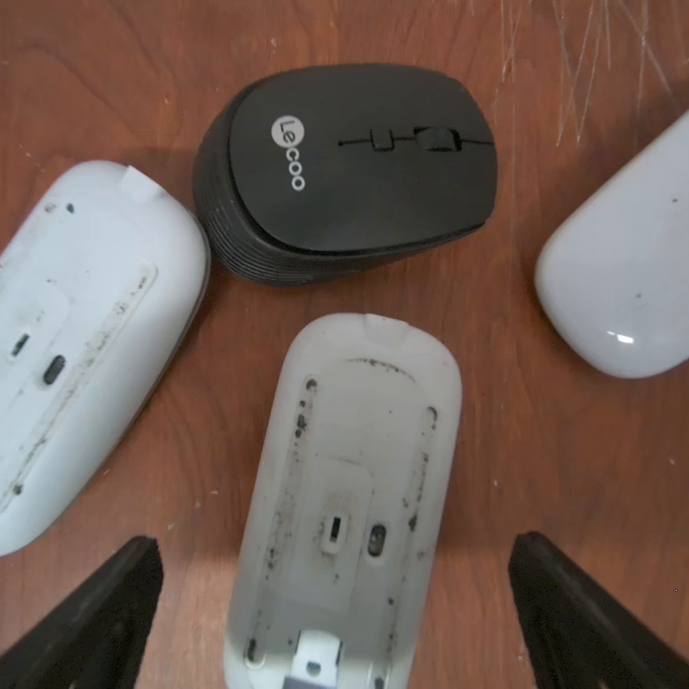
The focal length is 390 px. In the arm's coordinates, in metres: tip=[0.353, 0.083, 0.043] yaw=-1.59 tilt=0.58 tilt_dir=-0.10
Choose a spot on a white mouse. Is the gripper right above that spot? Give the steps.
White mouse: at (684, 242)
Going straight down, the gripper lands at: (338, 540)
Offset right in the picture: about 0.109 m
Offset up in the picture: about 0.082 m
Picture right, in the arm's axes = (cos(yaw), sin(yaw)) = (cos(-1.59), sin(-1.59)) = (-0.019, -1.000)
Picture up, in the arm's axes = (-sin(yaw), cos(yaw)) = (1.000, -0.019)
Move = offset right * picture right + offset up * picture up = 0.109 * (-0.019, -1.000) + 0.082 * (1.000, -0.019) = (0.080, -0.111) m
Target = tip + move = (0.353, 0.083) + (0.080, -0.111) = (0.433, -0.028) m
Length of the move = sqrt(0.080^2 + (-0.111)^2) = 0.137 m
Lined up (within 0.02 m)? 0.137 >= 0.02, so no
